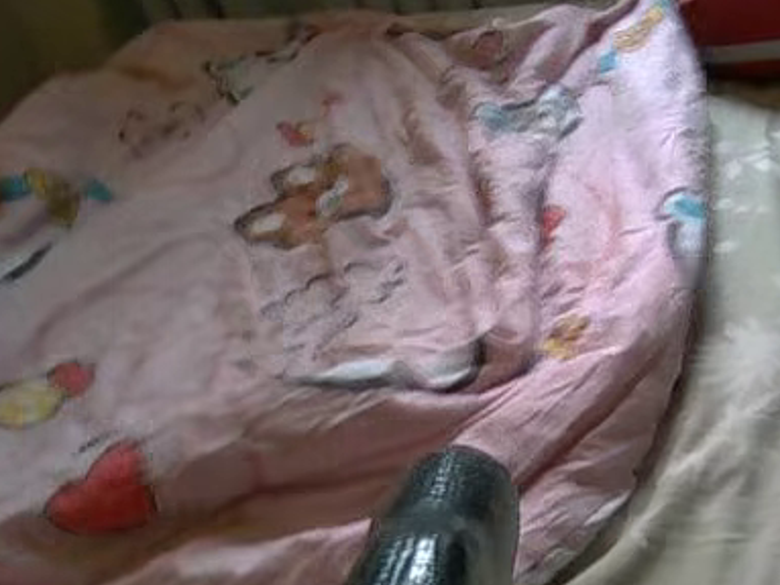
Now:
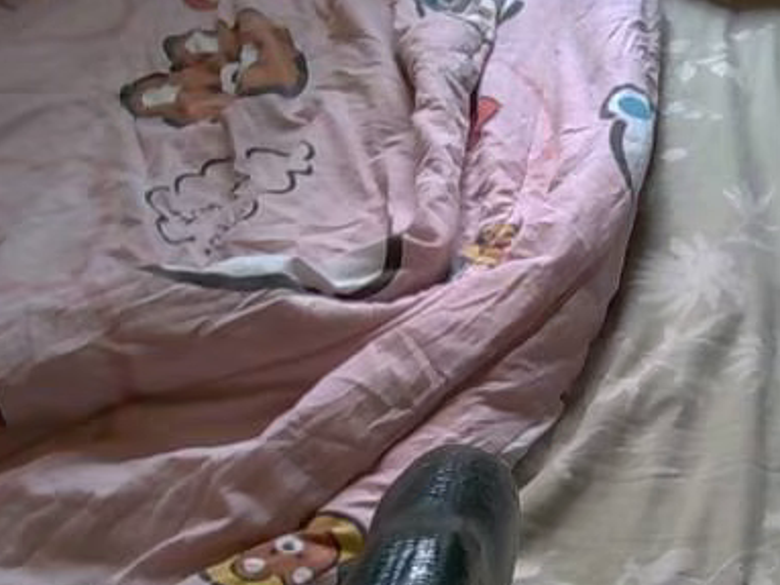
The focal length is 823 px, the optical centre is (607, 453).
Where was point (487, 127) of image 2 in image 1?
[555, 232]
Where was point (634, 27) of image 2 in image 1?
[683, 135]
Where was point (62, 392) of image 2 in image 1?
[205, 486]
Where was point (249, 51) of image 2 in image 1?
[343, 181]
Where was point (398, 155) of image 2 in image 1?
[477, 262]
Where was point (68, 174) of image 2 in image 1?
[195, 296]
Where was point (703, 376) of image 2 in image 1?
[763, 447]
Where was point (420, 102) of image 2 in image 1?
[495, 216]
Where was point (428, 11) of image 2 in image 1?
[498, 133]
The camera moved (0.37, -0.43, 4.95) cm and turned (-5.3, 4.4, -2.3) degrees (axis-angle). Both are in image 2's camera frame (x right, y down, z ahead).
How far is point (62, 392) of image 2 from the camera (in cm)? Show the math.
Same point in image 1: (205, 486)
Lens distortion: small
Corrected for the turn = (205, 486) rotated by (5.3, -4.4, 2.3) degrees = (123, 391)
Parallax in x = 123 - 62 = 61 px
Pixels from centre = 123 - 607 = -484 px
Depth = (focal length * move right - pixels from centre * move ahead) / parallax = (823 * 0.37 - (-484) * 4.95) / 61 = (304.51 - (-2395.8)) / 61 = 2700.31 / 61 = 44.3 cm
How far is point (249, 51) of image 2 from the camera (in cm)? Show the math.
Same point in image 1: (343, 181)
Lens distortion: small
Corrected for the turn = (343, 181) rotated by (5.3, -4.4, 2.3) degrees = (274, 72)
Parallax in x = 274 - 249 = 25 px
Pixels from centre = 274 - 607 = -333 px
Depth = (focal length * move right - pixels from centre * move ahead) / parallax = (823 * 0.37 - (-333) * 4.95) / 25 = (304.51 - (-1648.35)) / 25 = 1952.86 / 25 = 78.1 cm
